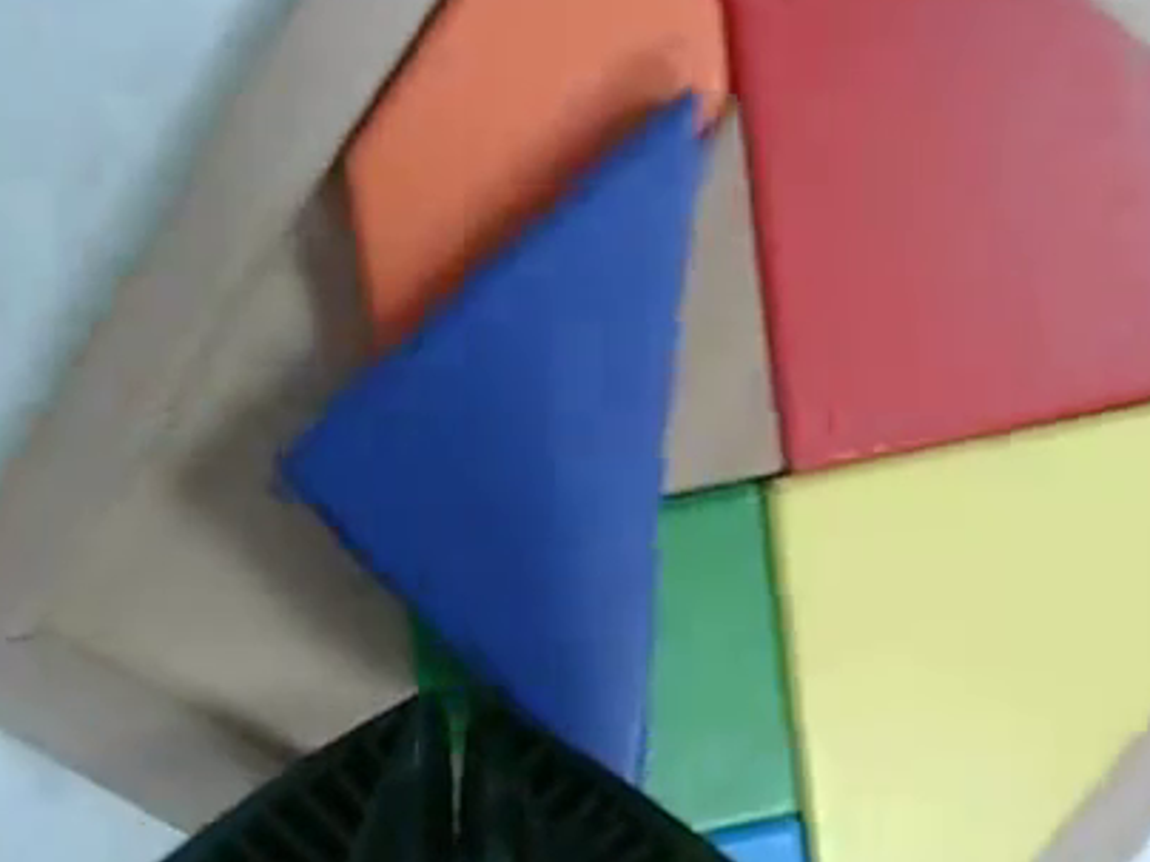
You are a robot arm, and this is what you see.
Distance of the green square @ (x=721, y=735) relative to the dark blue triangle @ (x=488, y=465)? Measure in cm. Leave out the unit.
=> 3.6
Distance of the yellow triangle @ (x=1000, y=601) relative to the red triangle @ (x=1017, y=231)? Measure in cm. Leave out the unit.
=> 3.5
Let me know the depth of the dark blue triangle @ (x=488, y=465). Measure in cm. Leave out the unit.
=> 11.4
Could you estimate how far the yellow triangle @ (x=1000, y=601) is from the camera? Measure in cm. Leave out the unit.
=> 12.6
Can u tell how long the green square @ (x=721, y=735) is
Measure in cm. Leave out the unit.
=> 3.3
